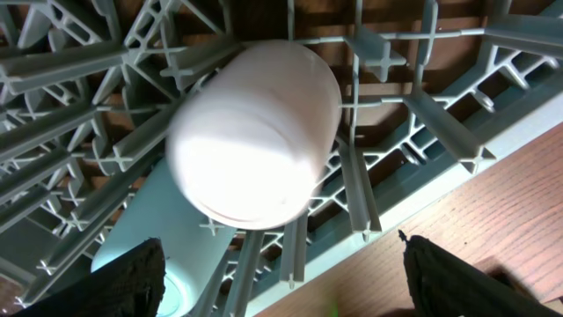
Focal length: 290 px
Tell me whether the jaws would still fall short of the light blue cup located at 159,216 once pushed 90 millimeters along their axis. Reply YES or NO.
NO.

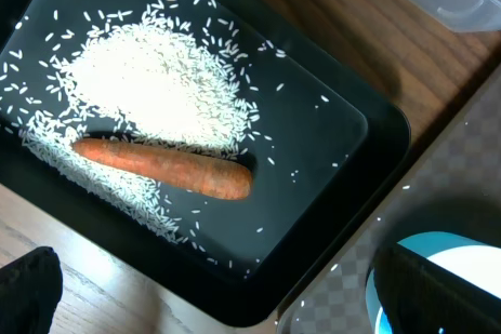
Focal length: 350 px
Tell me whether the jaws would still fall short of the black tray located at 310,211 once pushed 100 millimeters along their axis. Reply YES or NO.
YES.

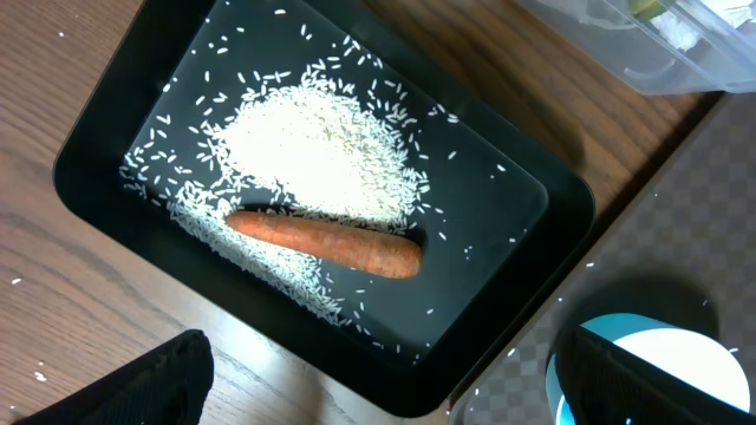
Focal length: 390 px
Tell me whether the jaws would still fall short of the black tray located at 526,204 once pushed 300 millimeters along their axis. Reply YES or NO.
NO.

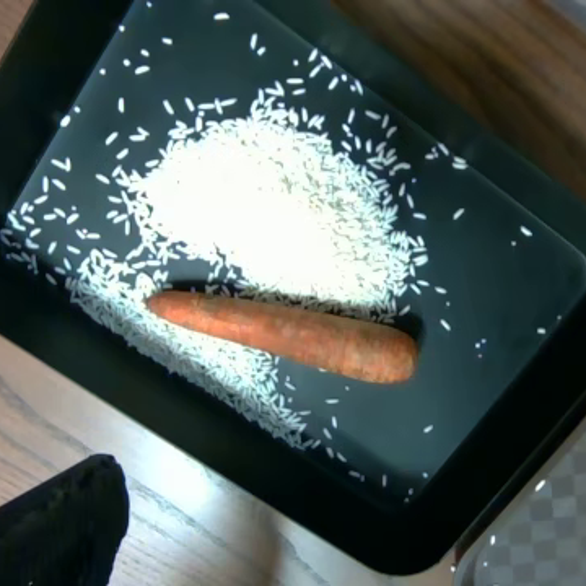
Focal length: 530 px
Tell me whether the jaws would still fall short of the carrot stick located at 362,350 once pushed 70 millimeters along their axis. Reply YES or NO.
YES.

